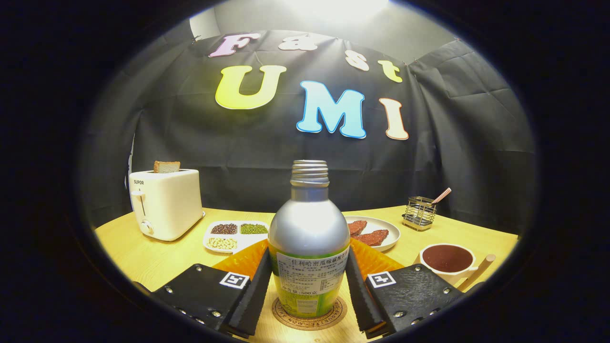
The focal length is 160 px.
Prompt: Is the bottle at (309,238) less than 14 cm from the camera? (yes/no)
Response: Yes

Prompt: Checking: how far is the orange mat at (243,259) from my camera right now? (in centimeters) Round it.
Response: 9 cm

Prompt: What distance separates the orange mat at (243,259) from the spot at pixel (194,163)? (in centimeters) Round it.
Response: 56 cm

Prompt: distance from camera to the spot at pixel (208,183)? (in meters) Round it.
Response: 0.50 m

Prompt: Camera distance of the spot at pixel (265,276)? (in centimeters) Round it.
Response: 9 cm

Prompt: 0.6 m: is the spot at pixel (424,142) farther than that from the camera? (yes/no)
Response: Yes

